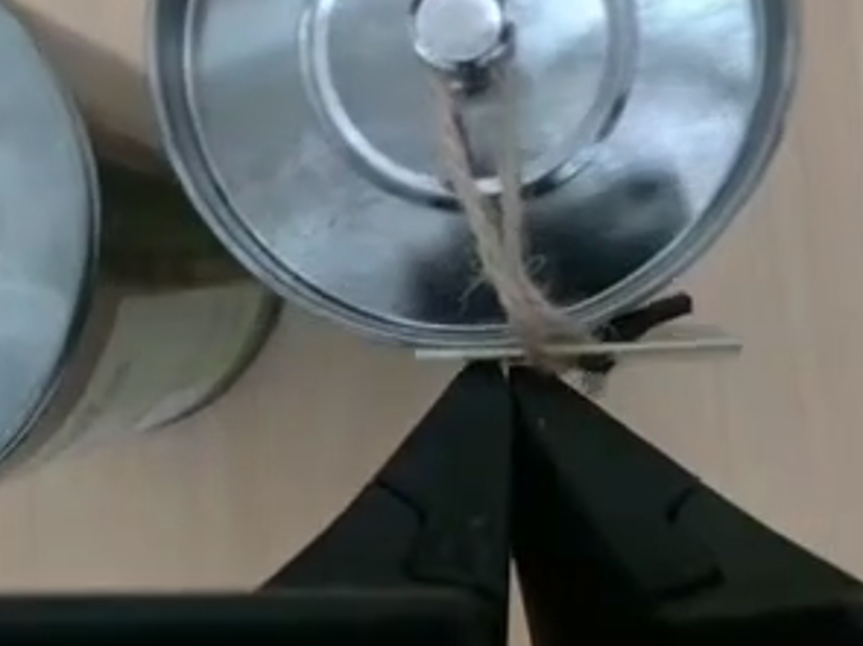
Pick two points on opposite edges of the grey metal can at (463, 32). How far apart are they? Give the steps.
Real size ≈ 8.1 cm
Opposite edges: (153, 32), (797, 32)
Size in pixels = 797 - 153 = 644 px
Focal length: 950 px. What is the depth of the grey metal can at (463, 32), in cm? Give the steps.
Distance from the camera = focal length × real size / size in pixels = 950 × 8.1 / 644 = 11.9 cm
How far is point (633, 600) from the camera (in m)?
0.061
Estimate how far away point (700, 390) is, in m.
0.332
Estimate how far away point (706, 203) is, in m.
0.120
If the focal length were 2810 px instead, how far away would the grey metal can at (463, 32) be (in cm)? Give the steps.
Distance from the camera = focal length × real size / size in pixels = 2810 × 8.1 / 644 = 35.3 cm
